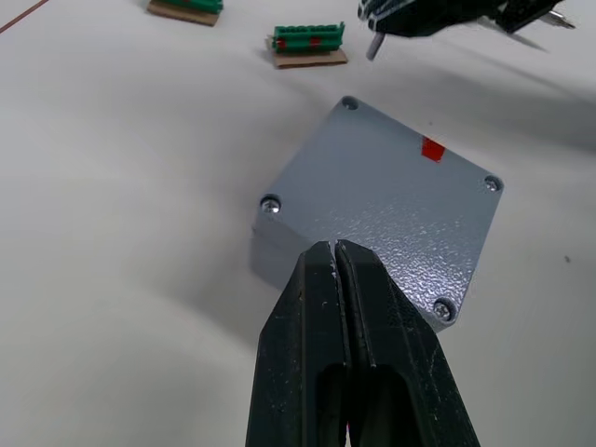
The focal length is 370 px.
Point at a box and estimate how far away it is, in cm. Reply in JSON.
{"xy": [274, 251], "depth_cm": 12.7}
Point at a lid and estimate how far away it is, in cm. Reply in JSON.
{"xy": [390, 200], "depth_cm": 12.4}
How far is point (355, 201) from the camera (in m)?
0.120
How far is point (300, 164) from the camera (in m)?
0.124
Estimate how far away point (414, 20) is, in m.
0.141
